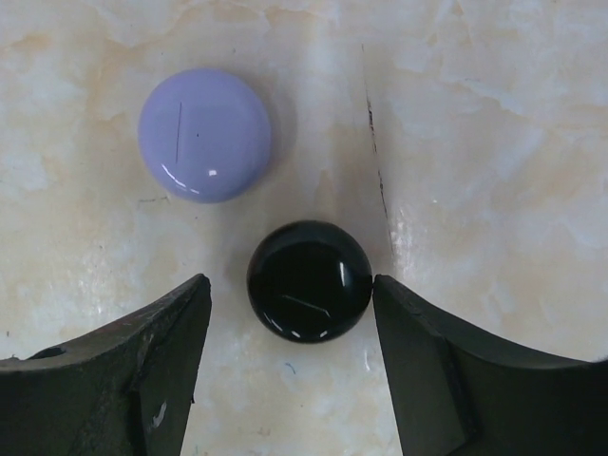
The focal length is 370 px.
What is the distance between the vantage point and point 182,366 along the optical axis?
114mm

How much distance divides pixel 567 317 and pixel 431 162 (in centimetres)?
9.1

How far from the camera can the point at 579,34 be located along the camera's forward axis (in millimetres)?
143

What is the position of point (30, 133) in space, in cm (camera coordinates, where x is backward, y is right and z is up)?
(-15.3, -11.4, 4.1)

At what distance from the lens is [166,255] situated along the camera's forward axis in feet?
0.524

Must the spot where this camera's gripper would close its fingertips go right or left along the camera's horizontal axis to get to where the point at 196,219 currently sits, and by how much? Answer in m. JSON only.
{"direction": "left", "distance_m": 0.042}

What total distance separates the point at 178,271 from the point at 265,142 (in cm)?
6.8

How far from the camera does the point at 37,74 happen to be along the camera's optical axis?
150 mm

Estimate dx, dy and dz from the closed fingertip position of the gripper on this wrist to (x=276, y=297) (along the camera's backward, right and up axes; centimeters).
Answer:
(0.9, -0.6, -0.5)

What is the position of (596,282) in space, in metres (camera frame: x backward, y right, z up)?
(-0.158, 0.125, -0.022)

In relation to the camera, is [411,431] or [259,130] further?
[259,130]

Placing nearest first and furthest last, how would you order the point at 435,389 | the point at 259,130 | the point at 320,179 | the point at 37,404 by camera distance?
the point at 37,404 < the point at 435,389 < the point at 259,130 < the point at 320,179

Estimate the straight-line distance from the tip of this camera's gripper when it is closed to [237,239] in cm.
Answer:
3.1

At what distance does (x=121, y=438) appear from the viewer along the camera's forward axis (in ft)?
0.245

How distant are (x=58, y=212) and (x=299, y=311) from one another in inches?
4.40

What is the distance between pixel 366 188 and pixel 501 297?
2.98 inches

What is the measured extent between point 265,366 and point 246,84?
0.121 meters

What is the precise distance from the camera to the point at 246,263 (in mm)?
160

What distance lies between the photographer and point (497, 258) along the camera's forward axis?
157mm

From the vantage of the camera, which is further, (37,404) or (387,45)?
(387,45)

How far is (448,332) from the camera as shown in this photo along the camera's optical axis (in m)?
0.087

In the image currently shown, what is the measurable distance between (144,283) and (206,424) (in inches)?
2.82

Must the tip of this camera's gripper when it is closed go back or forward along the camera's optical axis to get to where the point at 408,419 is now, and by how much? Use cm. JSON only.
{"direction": "back", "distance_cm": 4.7}

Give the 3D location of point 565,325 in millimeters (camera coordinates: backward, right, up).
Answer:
(-161, 114, -41)

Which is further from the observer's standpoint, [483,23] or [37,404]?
[483,23]

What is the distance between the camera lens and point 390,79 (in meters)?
0.147

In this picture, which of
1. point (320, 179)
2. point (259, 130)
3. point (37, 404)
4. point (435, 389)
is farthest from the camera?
point (320, 179)
